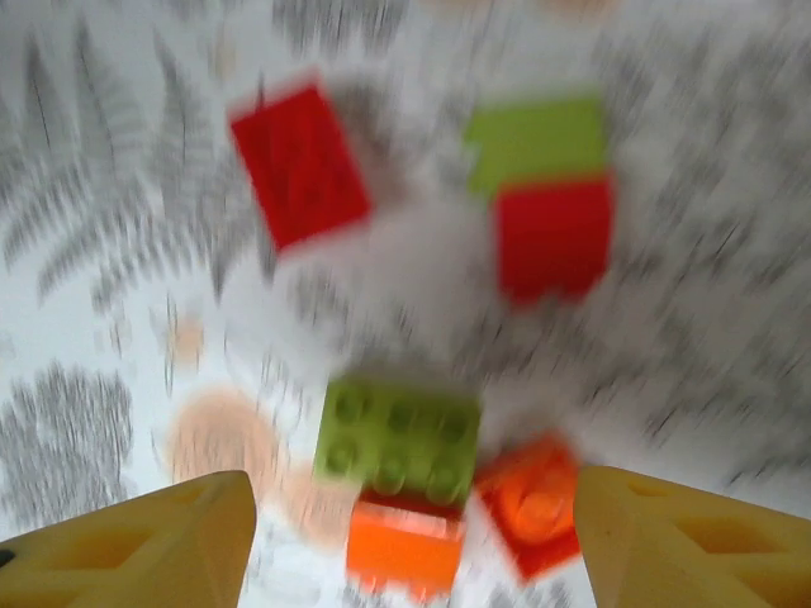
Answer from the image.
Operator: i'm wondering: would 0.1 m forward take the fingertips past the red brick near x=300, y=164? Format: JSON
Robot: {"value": true}
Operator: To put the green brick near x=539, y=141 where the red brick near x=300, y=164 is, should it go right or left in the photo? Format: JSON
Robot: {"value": "left"}
